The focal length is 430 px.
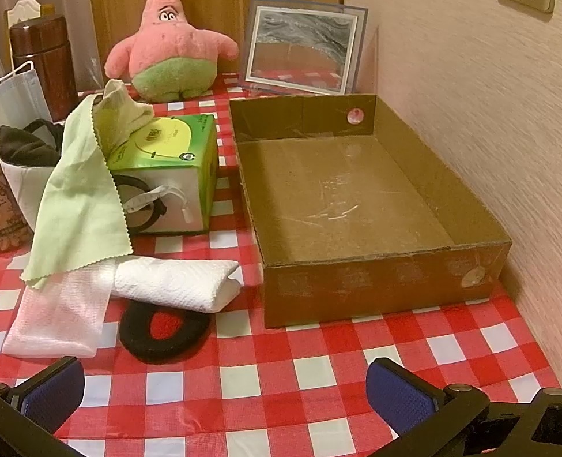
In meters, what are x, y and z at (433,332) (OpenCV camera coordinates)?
(0.130, 0.084, 0.340)

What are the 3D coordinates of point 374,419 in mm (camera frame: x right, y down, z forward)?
(68, 130, 275)

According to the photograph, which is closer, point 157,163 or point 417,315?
point 417,315

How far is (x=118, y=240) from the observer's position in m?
0.351

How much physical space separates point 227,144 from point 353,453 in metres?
0.454

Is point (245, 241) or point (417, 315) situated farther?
point (245, 241)

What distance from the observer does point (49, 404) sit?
0.321 feet

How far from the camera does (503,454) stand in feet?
0.213

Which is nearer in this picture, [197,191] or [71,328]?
[71,328]

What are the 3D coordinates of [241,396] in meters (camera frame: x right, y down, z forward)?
(-0.026, 0.119, 0.288)

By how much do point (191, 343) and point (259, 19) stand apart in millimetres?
621

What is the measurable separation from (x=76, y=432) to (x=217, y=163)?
13.47 inches

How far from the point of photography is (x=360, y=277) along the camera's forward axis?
0.321 meters

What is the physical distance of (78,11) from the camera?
1.435 metres

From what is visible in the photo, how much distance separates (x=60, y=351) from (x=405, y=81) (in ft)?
1.859

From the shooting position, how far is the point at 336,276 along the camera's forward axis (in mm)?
316

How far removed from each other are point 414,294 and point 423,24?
378mm

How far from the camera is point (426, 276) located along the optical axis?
13.16 inches

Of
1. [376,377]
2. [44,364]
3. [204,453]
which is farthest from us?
[44,364]

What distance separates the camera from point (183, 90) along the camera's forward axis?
73.5cm

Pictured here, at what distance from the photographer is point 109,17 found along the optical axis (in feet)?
2.467

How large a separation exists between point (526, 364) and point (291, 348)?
0.203 meters

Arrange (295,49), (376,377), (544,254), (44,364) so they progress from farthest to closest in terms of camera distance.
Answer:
(295,49)
(544,254)
(44,364)
(376,377)
